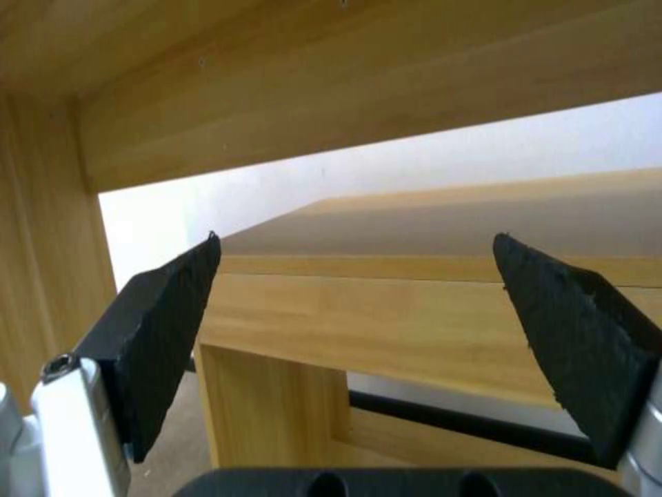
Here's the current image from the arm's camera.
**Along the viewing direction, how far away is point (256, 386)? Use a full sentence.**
The camera sees point (256, 386) at a depth of 0.540 m.

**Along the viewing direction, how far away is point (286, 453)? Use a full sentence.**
The camera sees point (286, 453) at a depth of 0.610 m.

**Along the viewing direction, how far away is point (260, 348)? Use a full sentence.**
The camera sees point (260, 348) at a depth of 0.379 m.

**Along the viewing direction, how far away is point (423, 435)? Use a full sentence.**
The camera sees point (423, 435) at a depth of 0.703 m.

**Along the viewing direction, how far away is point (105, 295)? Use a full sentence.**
The camera sees point (105, 295) at a depth of 0.933 m.

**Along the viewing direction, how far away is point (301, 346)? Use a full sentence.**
The camera sees point (301, 346) at a depth of 0.349 m.

